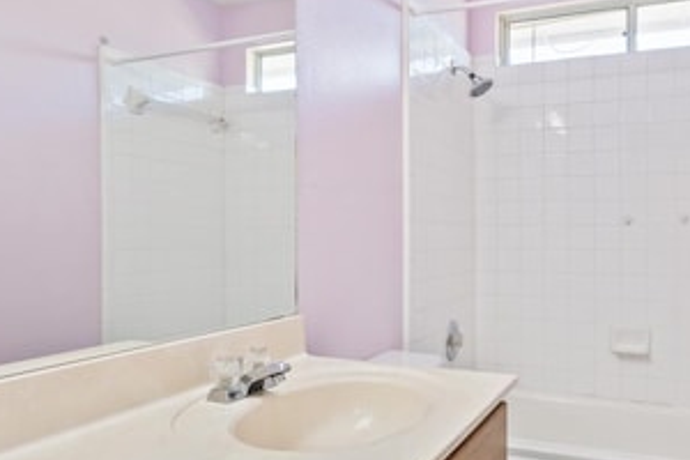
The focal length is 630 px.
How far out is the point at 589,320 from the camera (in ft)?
9.46

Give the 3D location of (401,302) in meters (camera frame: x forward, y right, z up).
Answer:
(2.25, 0.21, -0.27)

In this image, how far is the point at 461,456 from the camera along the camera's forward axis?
0.98m

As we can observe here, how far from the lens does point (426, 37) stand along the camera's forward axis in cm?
257

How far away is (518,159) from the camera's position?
121 inches

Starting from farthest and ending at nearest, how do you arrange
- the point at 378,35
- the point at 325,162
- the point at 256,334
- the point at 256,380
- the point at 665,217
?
1. the point at 665,217
2. the point at 378,35
3. the point at 325,162
4. the point at 256,334
5. the point at 256,380

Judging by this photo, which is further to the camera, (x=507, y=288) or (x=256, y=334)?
(x=507, y=288)

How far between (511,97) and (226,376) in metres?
2.35

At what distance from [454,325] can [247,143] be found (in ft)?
4.84

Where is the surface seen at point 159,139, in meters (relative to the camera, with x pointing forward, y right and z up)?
(1.28, -0.36, 0.17)

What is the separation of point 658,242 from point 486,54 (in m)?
1.23

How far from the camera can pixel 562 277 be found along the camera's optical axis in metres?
2.95

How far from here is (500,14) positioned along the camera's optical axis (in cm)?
322

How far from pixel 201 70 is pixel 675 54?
7.51 feet

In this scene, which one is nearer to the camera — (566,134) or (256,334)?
(256,334)

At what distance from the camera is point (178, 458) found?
85 centimetres

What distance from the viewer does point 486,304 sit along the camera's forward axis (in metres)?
3.09

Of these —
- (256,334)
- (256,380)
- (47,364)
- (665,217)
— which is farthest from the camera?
(665,217)

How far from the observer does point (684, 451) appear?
102 inches

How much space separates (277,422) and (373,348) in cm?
88

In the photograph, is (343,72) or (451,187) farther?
(451,187)

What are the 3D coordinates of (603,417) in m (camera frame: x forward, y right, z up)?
(2.70, 1.15, -0.84)

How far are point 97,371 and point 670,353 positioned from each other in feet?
8.30
